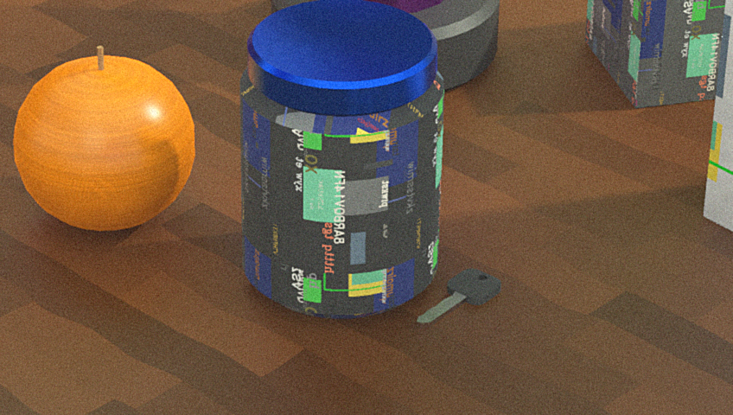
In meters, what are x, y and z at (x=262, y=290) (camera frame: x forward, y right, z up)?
(0.946, -0.042, -0.033)

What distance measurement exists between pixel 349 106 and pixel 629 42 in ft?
0.79

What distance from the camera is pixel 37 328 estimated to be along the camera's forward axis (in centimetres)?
93.5

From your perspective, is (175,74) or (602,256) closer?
(602,256)

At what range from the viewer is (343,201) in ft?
2.98

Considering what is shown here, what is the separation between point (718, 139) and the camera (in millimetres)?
990

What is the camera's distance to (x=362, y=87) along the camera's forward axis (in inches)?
34.90

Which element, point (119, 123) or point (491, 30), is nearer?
point (119, 123)

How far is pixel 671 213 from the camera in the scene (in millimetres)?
1016

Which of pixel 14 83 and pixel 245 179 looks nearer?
pixel 245 179

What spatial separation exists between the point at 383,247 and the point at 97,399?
12.6cm

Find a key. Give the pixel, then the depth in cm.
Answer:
(462,293), 95.4 cm

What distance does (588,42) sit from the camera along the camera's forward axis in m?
1.15

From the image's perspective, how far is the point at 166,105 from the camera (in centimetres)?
97.0

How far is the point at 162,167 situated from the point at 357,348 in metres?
0.12

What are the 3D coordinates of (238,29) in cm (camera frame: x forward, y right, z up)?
(115.8, -6.3, 8.7)

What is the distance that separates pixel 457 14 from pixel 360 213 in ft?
0.70

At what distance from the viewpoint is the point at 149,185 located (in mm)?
966
